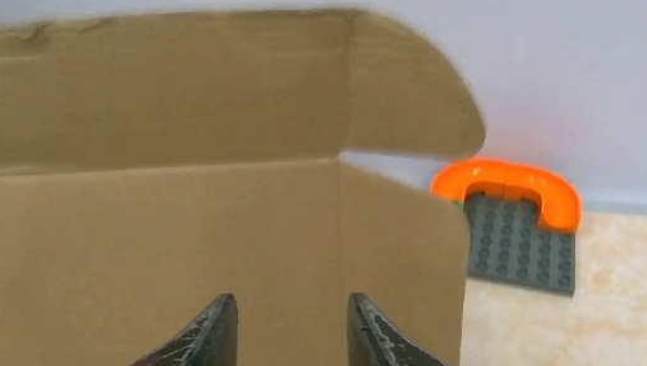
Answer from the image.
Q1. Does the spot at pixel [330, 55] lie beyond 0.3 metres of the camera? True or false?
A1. False

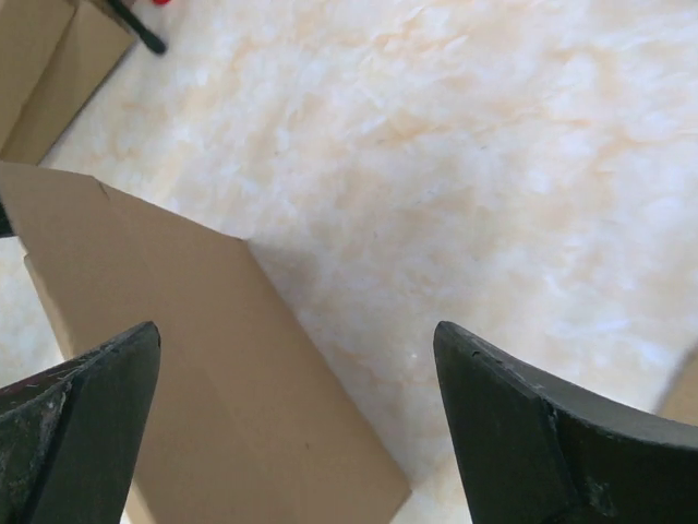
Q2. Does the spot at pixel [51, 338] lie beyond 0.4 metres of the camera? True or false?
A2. True

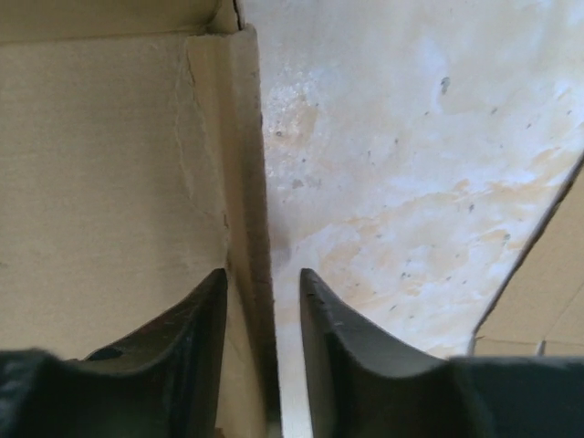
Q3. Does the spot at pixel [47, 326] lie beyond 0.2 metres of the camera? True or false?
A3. False

